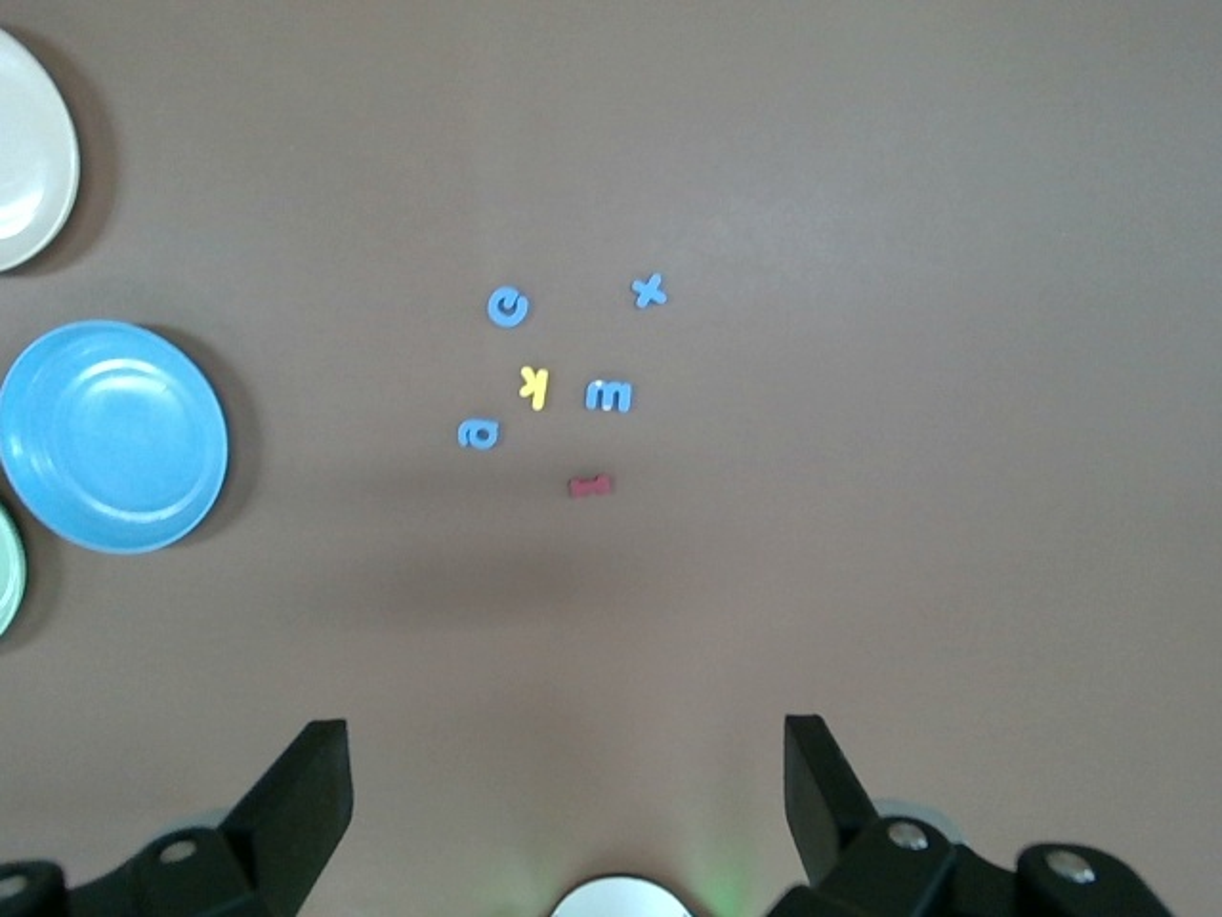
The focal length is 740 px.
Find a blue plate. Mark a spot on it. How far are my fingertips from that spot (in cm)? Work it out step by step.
Where the fingertips would meet: pixel (566, 730), depth ≈ 16.4 cm
Blue plate: pixel (111, 421), depth ≈ 63.5 cm
Forward = object depth - fingertip depth = 63.5 - 16.4 = 47.1 cm
Right of the fingertips ≈ -42.6 cm
Down from the fingertips ≈ -9.5 cm
Straight-line distance = √(forward² + right² + down²) = √(47.1² + (-42.6)² + (-9.5)²) = 64.2 cm
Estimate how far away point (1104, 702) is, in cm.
66.1
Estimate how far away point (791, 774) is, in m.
0.139
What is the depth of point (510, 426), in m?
0.632
